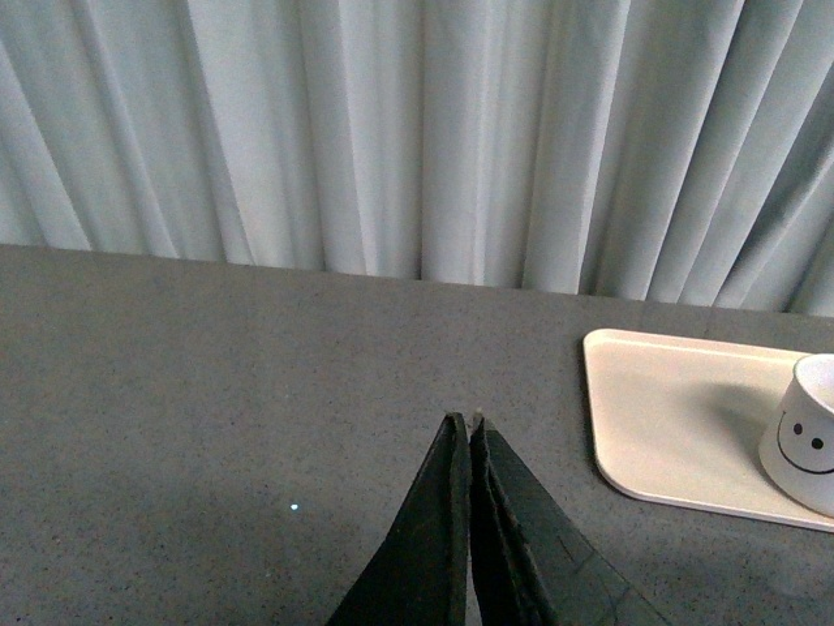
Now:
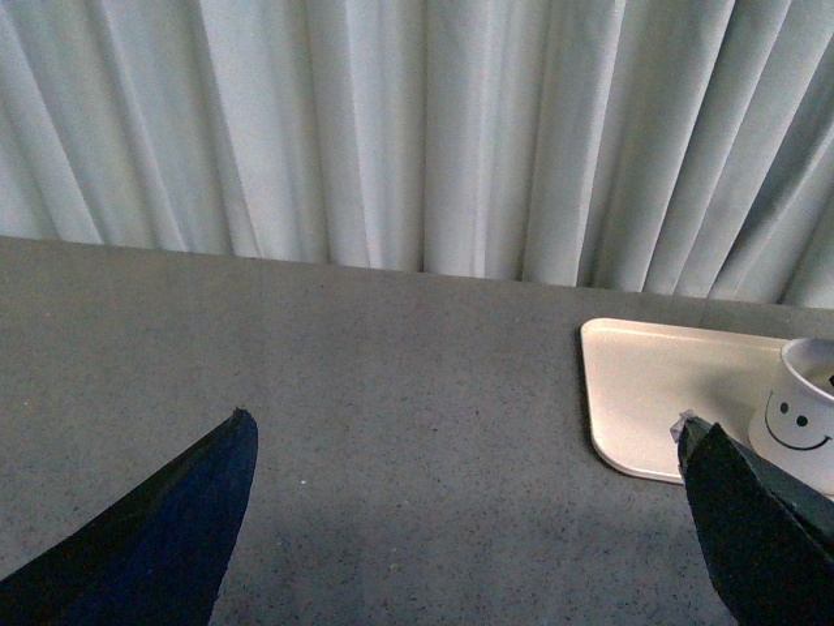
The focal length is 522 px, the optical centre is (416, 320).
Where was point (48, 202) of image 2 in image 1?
[35, 208]
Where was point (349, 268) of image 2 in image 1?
[345, 275]
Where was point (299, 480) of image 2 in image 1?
[289, 505]
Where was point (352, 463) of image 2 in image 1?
[346, 486]
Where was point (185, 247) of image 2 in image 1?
[176, 253]
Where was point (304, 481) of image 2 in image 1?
[295, 506]
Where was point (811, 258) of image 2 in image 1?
[819, 266]
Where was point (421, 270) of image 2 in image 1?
[419, 277]
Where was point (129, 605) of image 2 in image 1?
on the gripper
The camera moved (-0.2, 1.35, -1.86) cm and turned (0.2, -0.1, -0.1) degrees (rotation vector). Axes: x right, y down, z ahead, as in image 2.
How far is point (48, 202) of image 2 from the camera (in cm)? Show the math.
Same point in image 1: (35, 208)
Lens distortion: small
Without the rotation = (35, 208) rotated by (-0.2, 0.1, 0.1) degrees = (37, 209)
Disparity in x = 37 − 48 = -11 px
Pixels from centre = 37 − 416 = -379 px
Depth = (focal length × move right − pixels from centre × move ahead) ÷ disparity = (522 × (-0.2) − (-379) × (-1.86)) ÷ (-11) = (-104.4 − 704.94) ÷ (-11) = -809.34 ÷ (-11) = 73.6 cm
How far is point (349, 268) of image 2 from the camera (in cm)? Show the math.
Same point in image 1: (345, 275)
Lens distortion: small
Without the rotation = (345, 275) rotated by (-0.2, 0.1, 0.1) degrees = (346, 277)
Disparity in y = 277 − 268 = 9 px, too small to triangulate
Depth ≈ 73.6 cm
